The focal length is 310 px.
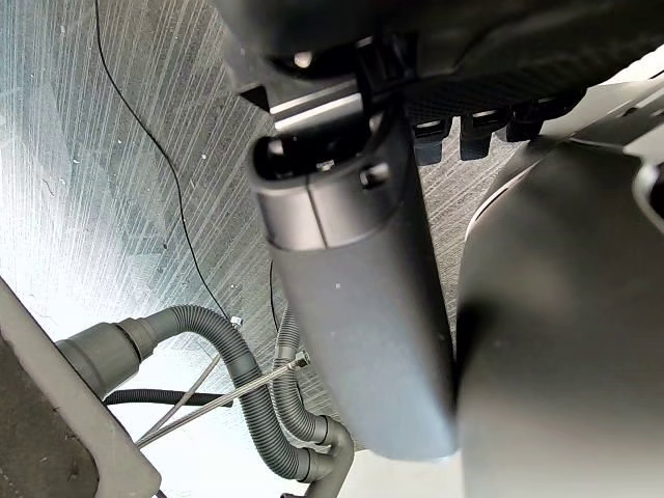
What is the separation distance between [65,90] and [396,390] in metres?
1.33

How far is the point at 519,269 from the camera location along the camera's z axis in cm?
6.7

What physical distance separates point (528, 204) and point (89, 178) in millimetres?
1362

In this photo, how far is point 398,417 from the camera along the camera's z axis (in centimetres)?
6.6

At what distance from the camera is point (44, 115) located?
1.02 m

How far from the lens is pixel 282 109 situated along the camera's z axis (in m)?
0.05

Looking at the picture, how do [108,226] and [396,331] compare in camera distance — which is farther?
[108,226]

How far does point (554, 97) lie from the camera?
67 mm

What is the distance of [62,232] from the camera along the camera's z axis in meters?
1.30

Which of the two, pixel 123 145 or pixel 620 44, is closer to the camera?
pixel 620 44

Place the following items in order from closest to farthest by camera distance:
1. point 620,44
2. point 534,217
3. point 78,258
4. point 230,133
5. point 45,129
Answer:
point 620,44 → point 534,217 → point 230,133 → point 45,129 → point 78,258

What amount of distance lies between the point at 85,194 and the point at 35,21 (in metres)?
0.53

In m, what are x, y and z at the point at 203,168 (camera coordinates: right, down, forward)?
(-0.370, -0.232, 0.848)

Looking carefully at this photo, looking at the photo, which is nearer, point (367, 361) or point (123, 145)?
point (367, 361)

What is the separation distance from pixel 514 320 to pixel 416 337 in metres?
0.02

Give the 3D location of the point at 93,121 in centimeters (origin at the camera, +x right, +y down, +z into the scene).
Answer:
(-75.9, -40.7, 95.4)

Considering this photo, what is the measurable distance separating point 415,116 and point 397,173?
0.03 meters

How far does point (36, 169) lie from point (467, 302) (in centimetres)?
164.5

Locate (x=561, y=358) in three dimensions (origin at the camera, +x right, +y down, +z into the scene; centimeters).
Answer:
(3.6, 1.7, 5.1)

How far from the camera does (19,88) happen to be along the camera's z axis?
3.308 ft

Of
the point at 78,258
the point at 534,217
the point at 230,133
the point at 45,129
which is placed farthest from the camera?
the point at 78,258

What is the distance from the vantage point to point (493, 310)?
6.6 centimetres

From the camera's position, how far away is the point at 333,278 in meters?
0.05
